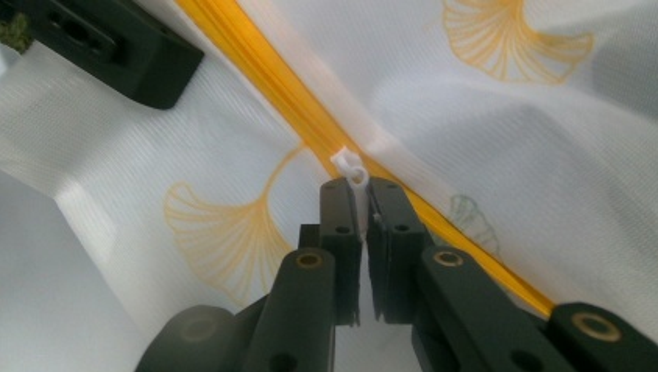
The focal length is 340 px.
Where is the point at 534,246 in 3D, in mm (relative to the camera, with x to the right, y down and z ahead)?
(78, 23, 128)

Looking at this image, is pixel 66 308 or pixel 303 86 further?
pixel 66 308

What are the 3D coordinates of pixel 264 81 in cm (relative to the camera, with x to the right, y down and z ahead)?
(-2.3, -3.7, 11.9)

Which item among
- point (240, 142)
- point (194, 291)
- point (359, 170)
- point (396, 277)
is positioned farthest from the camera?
point (194, 291)

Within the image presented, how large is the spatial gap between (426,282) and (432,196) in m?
0.058

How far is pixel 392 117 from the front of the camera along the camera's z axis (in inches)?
4.48

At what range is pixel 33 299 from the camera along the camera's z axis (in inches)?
6.97

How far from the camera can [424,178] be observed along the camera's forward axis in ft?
0.388

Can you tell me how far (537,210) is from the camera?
129mm

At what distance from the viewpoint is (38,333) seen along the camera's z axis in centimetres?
16.9

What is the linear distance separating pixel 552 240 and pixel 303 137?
101 millimetres

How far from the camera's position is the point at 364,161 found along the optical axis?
12.2 cm

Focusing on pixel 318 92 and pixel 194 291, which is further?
pixel 194 291

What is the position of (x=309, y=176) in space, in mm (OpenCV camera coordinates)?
(-7, -4, 128)

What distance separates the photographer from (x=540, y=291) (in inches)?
4.10

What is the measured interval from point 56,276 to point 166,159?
0.344ft

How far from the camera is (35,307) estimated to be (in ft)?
0.574

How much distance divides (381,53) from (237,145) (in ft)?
0.217

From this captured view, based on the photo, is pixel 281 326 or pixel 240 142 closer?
pixel 281 326

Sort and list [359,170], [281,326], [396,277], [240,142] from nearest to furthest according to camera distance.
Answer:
[281,326] < [396,277] < [359,170] < [240,142]

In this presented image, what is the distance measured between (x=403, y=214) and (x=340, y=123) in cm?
5.1

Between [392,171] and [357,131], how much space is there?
0.019 m

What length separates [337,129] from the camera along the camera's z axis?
12.4cm
